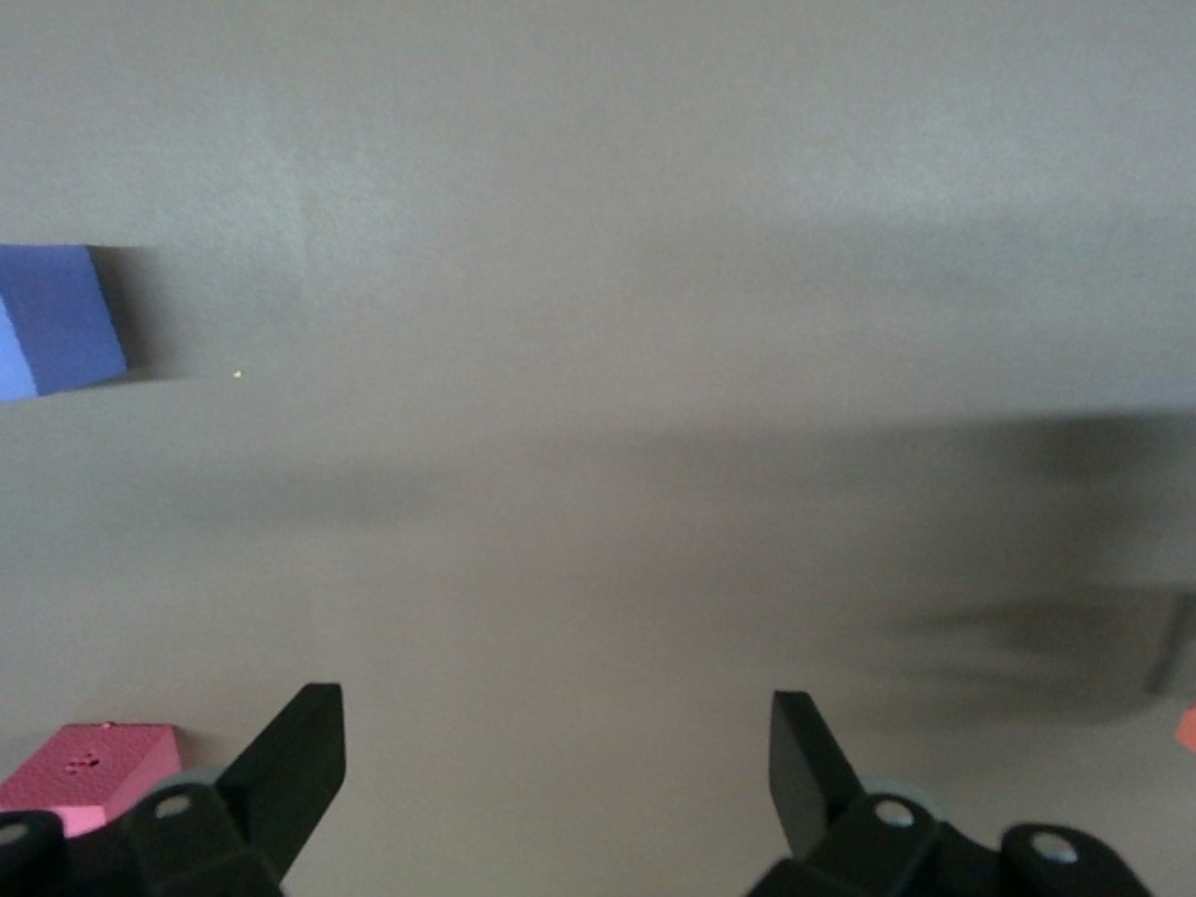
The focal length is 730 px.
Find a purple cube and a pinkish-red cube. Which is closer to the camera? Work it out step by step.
Purple cube: at (58, 322), depth: about 29.8 cm
Pinkish-red cube: at (94, 776), depth: about 36.0 cm
Comparison: 29.8 < 36.0
Closer: purple cube
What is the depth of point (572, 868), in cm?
42.7
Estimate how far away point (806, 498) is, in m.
0.360
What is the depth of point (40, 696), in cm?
39.0
